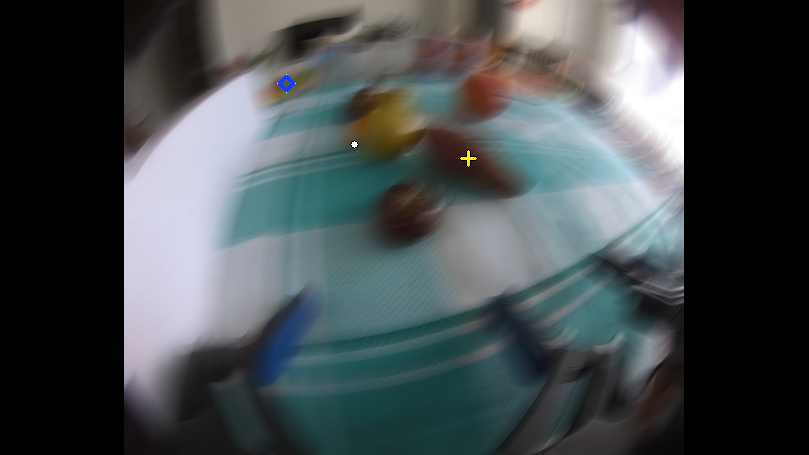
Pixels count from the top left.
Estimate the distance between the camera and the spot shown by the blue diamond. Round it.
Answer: 13 inches
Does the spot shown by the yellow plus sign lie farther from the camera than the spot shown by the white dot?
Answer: nope
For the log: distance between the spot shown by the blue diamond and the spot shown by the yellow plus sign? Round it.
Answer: 16 inches
